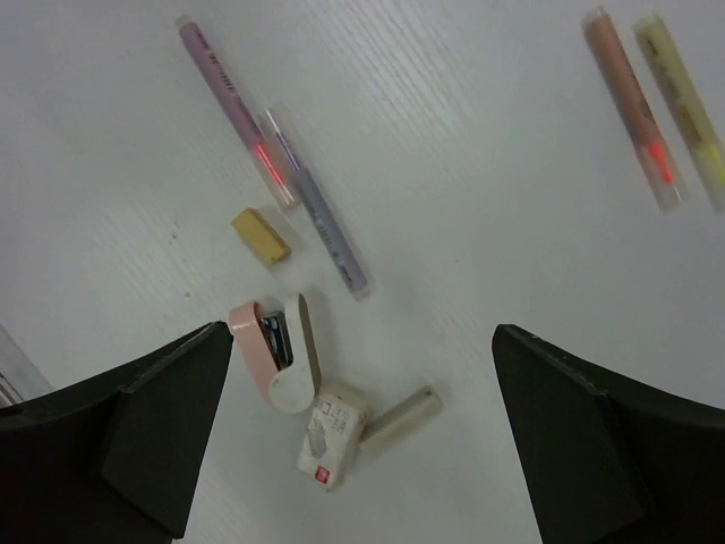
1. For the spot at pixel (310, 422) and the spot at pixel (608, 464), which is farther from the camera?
spot at pixel (310, 422)
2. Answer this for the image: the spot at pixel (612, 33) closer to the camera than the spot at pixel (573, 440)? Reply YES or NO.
NO.
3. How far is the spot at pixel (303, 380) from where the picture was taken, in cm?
24.6
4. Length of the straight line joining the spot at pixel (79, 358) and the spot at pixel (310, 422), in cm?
14.8
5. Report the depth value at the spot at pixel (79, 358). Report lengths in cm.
27.2
